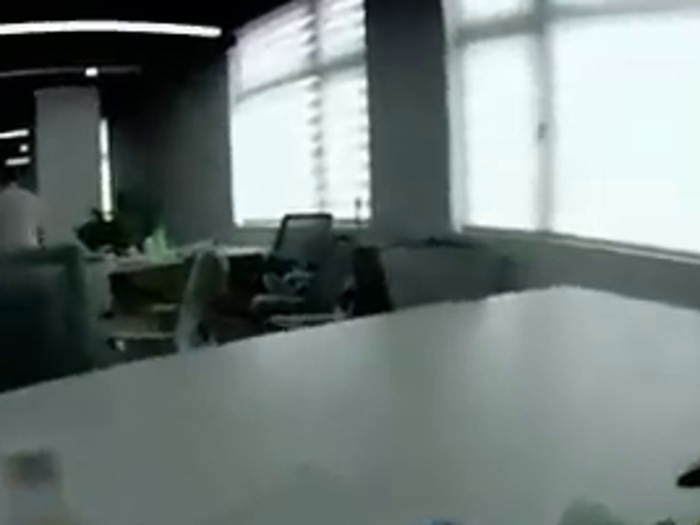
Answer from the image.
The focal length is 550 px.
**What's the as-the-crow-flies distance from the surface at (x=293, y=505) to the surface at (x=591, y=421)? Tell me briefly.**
Looks like 37.5 centimetres.

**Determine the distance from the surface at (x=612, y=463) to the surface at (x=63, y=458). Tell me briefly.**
Straight line: 64.6 centimetres.

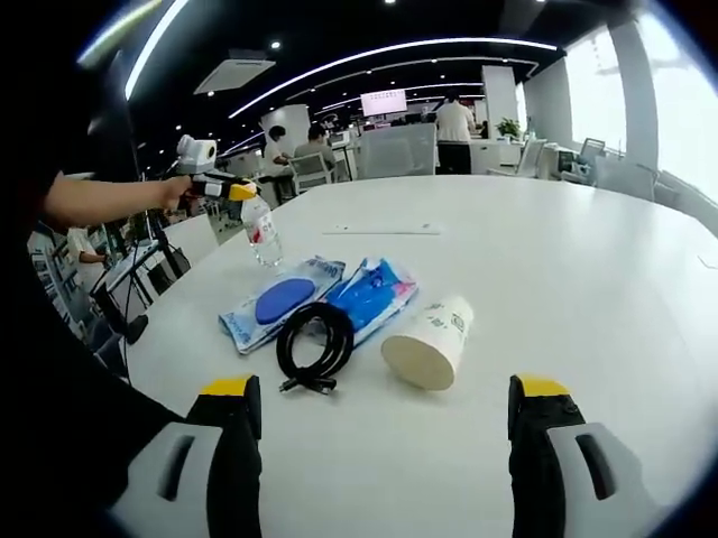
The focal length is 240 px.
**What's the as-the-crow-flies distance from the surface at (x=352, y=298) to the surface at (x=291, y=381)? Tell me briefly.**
Looks like 13.9 centimetres.

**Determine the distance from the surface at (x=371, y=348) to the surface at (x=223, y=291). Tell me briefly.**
Straight line: 37.3 centimetres.

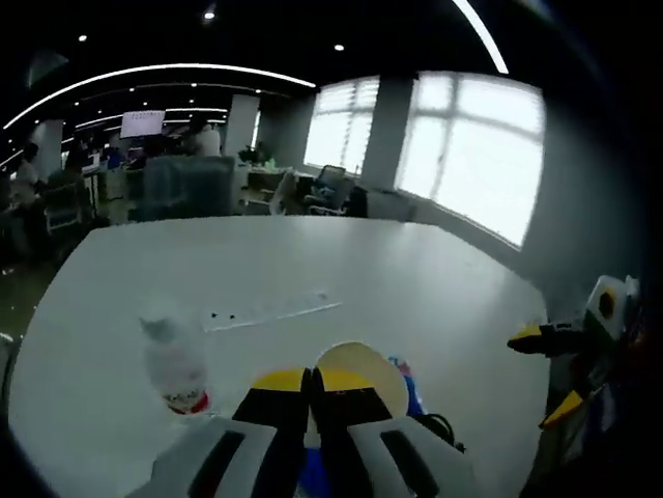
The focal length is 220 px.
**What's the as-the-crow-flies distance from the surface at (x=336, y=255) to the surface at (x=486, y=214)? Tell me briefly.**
Looks like 183.8 centimetres.

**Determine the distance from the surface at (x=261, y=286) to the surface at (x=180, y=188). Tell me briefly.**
Straight line: 74.2 centimetres.

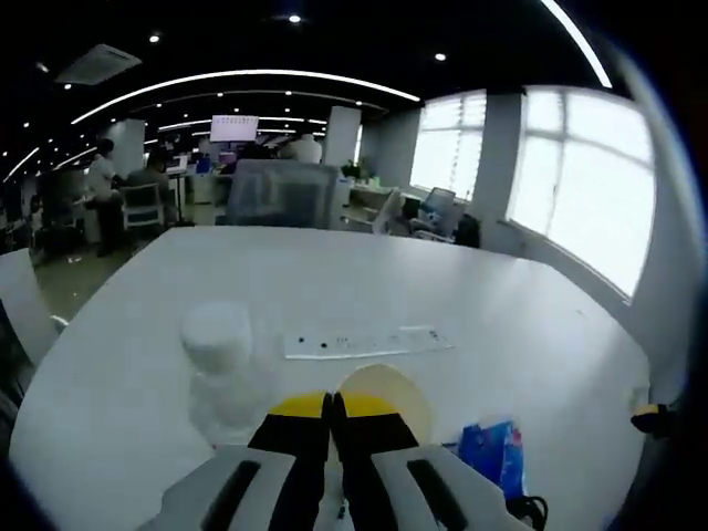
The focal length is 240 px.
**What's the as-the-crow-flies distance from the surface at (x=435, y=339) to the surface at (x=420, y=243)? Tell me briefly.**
Looks like 46.2 centimetres.

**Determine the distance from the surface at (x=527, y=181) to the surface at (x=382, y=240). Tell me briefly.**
Straight line: 219.8 centimetres.

